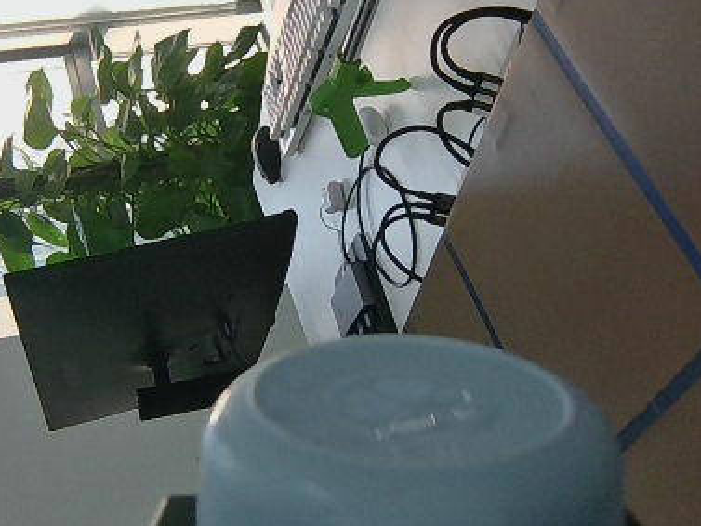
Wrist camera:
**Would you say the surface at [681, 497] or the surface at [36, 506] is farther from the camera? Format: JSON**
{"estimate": "surface at [36, 506]"}

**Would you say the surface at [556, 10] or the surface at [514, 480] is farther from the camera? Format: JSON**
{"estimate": "surface at [556, 10]"}

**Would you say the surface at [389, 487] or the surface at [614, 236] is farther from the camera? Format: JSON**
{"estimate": "surface at [614, 236]"}

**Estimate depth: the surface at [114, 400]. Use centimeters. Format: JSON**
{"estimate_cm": 113.0}

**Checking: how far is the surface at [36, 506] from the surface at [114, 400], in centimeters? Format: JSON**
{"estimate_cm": 116.0}

